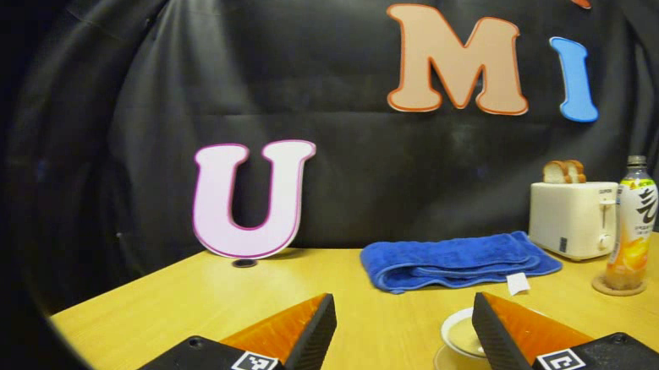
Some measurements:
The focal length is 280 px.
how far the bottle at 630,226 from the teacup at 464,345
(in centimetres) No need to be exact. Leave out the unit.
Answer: 29
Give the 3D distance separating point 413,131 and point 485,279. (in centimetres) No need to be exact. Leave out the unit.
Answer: 37
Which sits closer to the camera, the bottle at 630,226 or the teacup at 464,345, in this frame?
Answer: teacup
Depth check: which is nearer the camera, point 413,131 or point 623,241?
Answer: point 623,241
